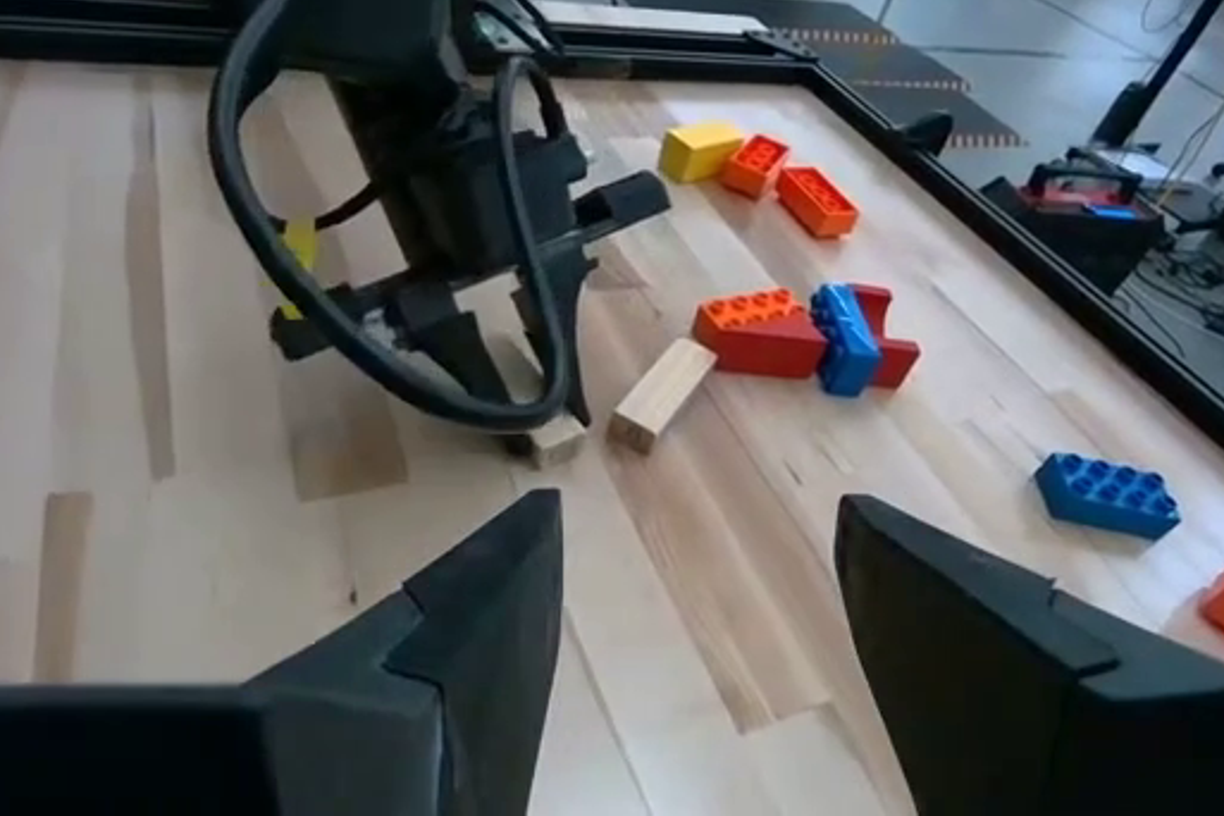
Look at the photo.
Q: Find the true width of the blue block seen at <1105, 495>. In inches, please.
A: 1.4 inches
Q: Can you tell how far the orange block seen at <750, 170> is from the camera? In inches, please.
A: 22.9 inches
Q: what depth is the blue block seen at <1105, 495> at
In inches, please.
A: 15.9 inches
